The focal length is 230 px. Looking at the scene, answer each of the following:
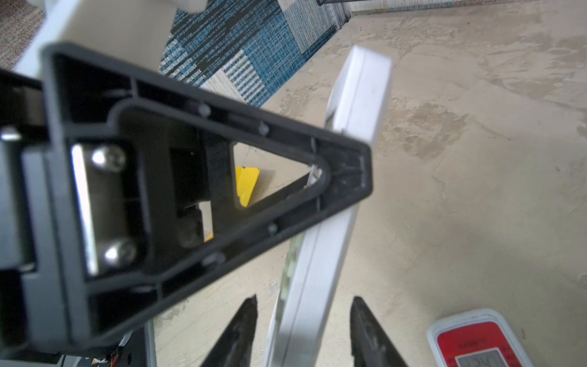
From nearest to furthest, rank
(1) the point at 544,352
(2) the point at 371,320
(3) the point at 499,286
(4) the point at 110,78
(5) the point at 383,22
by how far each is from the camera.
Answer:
(4) the point at 110,78
(2) the point at 371,320
(1) the point at 544,352
(3) the point at 499,286
(5) the point at 383,22

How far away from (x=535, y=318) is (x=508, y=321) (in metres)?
0.02

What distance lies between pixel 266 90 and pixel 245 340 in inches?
25.73

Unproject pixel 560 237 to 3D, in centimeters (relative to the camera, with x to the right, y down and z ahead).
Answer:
(21.2, 4.0, 17.8)

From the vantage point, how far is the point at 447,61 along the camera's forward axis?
0.34 meters

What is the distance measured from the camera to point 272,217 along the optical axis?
0.07 meters

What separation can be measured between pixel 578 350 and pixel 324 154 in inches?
8.66

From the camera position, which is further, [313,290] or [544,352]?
[544,352]

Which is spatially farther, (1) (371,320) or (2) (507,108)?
(2) (507,108)

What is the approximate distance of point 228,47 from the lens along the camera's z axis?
56.7cm

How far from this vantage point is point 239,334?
2.95 inches

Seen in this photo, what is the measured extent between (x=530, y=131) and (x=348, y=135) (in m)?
0.28

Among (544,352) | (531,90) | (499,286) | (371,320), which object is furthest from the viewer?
(531,90)

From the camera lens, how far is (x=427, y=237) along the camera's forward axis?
22.8 cm

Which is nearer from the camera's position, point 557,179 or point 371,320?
point 371,320

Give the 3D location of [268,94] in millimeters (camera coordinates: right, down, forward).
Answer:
(-70, -235, 665)

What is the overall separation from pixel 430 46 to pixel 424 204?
0.942 ft

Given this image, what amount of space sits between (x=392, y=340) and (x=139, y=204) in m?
0.22

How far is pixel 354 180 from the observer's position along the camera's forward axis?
0.07 m

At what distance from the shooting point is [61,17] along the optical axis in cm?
7.6

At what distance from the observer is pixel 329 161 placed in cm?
6.9

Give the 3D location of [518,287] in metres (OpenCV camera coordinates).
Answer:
(0.175, 0.075, 0.175)

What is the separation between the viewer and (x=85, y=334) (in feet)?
0.17
